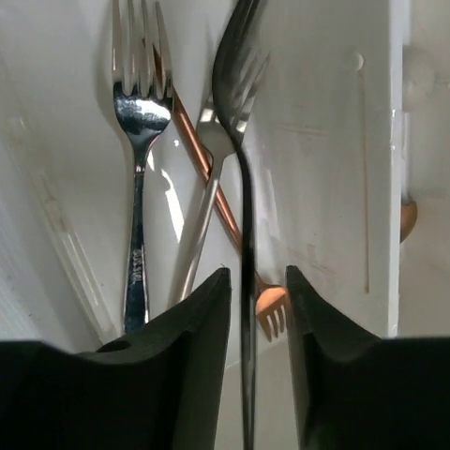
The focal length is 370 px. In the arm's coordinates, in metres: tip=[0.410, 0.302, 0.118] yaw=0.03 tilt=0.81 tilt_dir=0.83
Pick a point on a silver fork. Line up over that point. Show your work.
Silver fork: pixel (142, 94)
Where the gripper would land: (180, 226)
Offset right in the image ≈ -0.015 m
Offset up in the image ≈ 0.070 m
Image right, in the arm's axes = (cos(yaw), sin(yaw)) = (cos(0.03), sin(0.03)) = (1.000, 0.030)
Image up, in the arm's axes = (-sin(yaw), cos(yaw)) = (-0.030, 1.000)
Move = offset right * image right + offset up * image up = -0.015 * (1.000, 0.030) + 0.070 * (-0.030, 1.000) = (-0.017, 0.070) m
Target = tip + move = (0.410, 0.302) + (-0.017, 0.070) = (0.393, 0.372) m
Length of the move = sqrt((-0.017)^2 + 0.070^2) = 0.072 m
Already lined up (within 0.02 m)? 0.072 >= 0.02, so no
